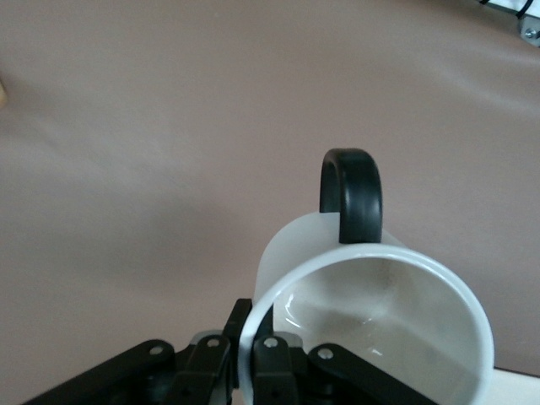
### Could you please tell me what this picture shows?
The picture shows a black gripper holding a white mug with a black handle against a plain pinkish-beige background.

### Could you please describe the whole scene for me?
A white mug with a black handle is held by a black gripper, with the open end of the mug facing the camera. Behind it is a plain, pinkish-beige surface with soft shadows. Small parts of other objects show at the edges, including a metallic piece with a screw in the top right corner.

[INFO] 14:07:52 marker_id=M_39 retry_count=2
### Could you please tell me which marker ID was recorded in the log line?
The recorded marker ID is M_39.

### Check whether the distance from the camera to point x=110, y=60 is below 200 mm. Write 1 for yes and 0 for no.
0

### How far from the camera would you say the cup seen at x=372, y=313 is in mm? A rough figure will do.
Roughly 186 mm from the viewpoint.

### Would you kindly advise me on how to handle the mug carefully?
Please keep a steady, gentle grip on the mug so that it doesn't slip or get chipped.

